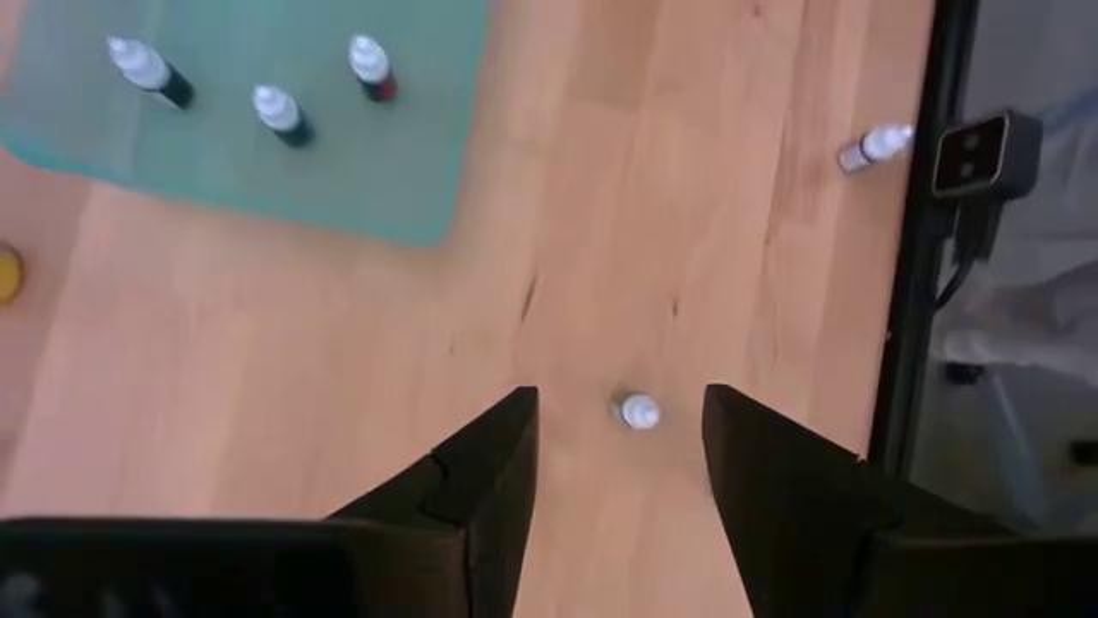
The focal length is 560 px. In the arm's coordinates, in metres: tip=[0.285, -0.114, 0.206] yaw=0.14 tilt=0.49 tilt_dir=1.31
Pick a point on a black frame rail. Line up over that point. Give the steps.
Black frame rail: at (906, 258)
Where the gripper would land: (498, 386)
Gap right in the picture ≈ 0.269 m
Gap up in the picture ≈ 0.080 m
Picture right, in the arm's axes = (cos(yaw), sin(yaw)) = (cos(0.14), sin(0.14)) = (0.990, 0.140)
Picture up, in the arm's axes = (-sin(yaw), cos(yaw)) = (-0.140, 0.990)
Move = gap right × picture right + gap up × picture up = 0.269 × (0.990, 0.140) + 0.080 × (-0.140, 0.990) = (0.255, 0.117) m
Goal = tip + move = (0.285, -0.114) + (0.255, 0.117) = (0.540, 0.003) m
Length of the move = √(0.255² + 0.117²) = 0.281 m
Lined up to begin with (within 0.02 m)? 0.281 ≥ 0.02, so no
